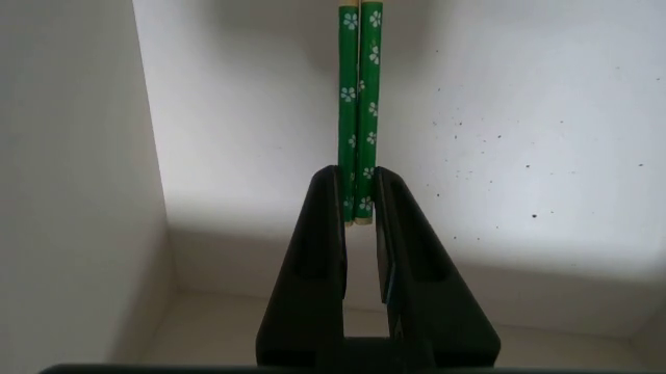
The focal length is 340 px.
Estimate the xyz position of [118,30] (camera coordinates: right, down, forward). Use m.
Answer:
(-0.086, -0.064, 0.137)

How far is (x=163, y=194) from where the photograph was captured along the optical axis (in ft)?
0.641

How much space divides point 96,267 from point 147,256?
0.128 feet

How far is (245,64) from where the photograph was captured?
160 mm

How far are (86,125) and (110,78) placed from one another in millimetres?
23

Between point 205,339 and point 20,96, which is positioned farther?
point 205,339

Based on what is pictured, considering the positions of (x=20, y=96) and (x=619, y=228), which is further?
(x=619, y=228)

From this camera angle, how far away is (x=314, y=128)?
6.88 inches

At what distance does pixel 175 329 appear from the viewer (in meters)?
0.207

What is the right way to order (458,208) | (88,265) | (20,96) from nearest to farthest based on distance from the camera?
(20,96) < (88,265) < (458,208)

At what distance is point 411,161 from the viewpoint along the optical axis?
7.13 inches

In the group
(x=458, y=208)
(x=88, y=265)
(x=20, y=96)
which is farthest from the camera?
(x=458, y=208)

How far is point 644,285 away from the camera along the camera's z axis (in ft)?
0.695

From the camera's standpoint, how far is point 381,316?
230mm

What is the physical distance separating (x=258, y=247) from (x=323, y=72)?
0.116m

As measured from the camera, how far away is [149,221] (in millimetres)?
185

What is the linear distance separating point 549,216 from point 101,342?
0.243m

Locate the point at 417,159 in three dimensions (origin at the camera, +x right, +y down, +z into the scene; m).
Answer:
(0.047, -0.014, 0.180)

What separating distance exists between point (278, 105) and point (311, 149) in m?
0.028

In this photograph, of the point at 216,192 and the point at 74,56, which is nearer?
the point at 74,56

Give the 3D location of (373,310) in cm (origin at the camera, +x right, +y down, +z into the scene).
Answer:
(2.9, 8.5, 23.1)

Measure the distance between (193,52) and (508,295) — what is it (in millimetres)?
236

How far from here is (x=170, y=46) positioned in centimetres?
15.4
